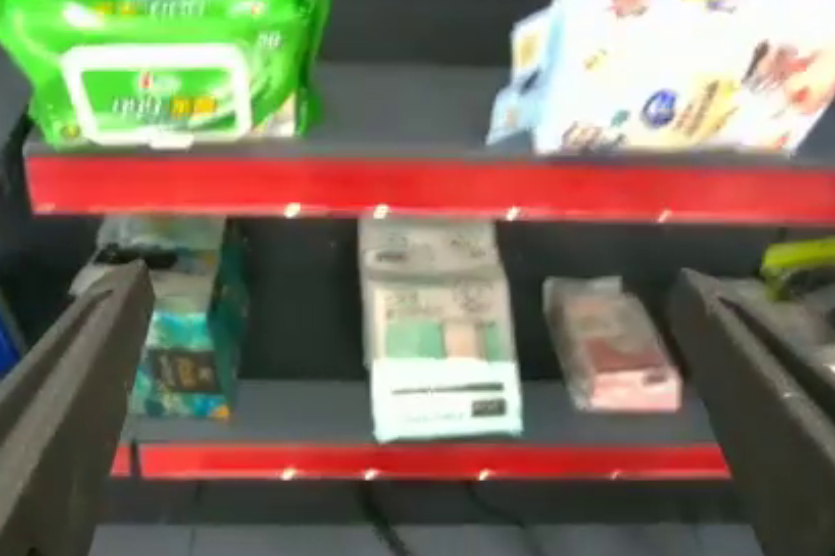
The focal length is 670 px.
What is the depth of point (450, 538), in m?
1.087
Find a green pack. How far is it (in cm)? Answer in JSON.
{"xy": [164, 64], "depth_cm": 42.5}
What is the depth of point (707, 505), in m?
1.139
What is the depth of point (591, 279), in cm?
96.8
